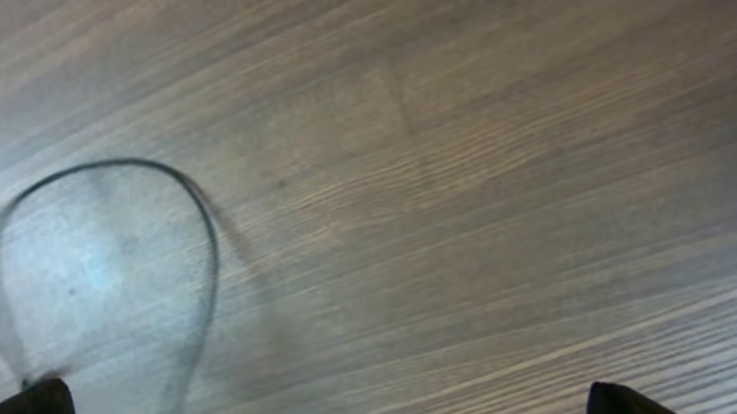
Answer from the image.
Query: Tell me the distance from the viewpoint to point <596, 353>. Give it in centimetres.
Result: Around 35.0cm.
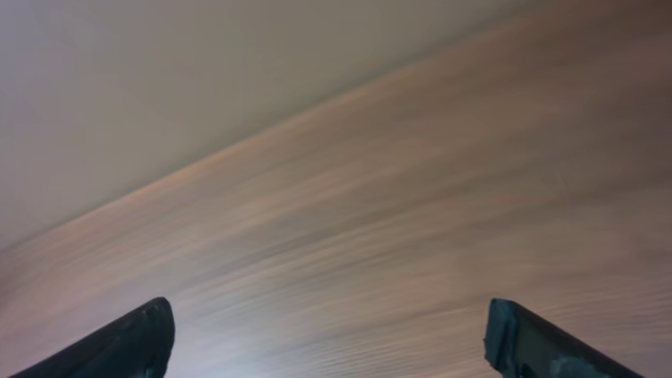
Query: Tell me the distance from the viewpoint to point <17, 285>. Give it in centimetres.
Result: Around 59.1cm.
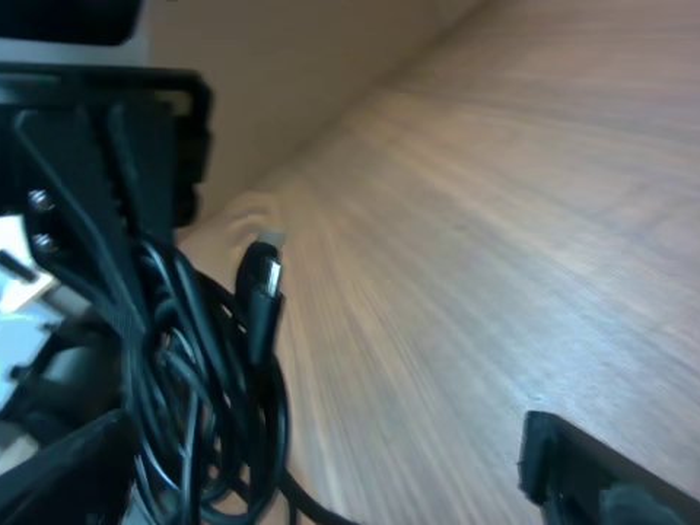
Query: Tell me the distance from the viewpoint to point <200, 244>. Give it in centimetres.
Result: Around 84.4cm.
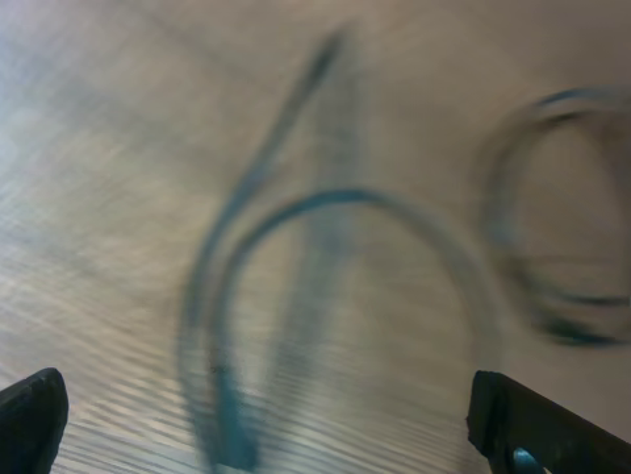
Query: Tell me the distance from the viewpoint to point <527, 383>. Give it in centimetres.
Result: Around 23.1cm.
